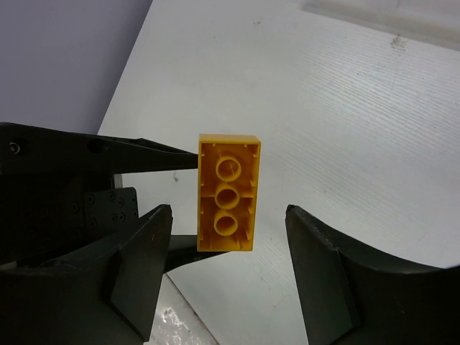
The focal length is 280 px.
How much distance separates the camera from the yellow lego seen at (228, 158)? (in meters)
0.144
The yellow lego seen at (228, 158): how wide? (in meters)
0.031
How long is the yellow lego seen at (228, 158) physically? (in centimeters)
6.5
